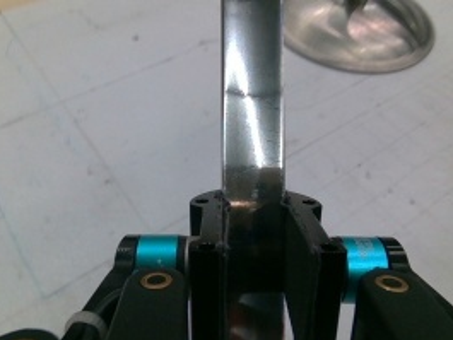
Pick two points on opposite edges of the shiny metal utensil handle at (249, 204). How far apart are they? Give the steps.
True size ≈ 1.1 cm
Endpoints: (229, 204), (279, 204)
Size in the image = 279 - 229 = 50 px
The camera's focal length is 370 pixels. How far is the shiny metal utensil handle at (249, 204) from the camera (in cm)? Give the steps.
Depth = focal length · true size / size in the image = 370 · 1.1 / 50 = 8.1 cm
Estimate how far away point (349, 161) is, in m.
0.24
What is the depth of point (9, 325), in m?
0.18
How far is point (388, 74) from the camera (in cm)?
29.3
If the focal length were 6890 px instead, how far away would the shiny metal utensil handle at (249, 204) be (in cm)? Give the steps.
Depth = focal length · true size / size in the image = 6890 · 1.1 / 50 = 151.6 cm
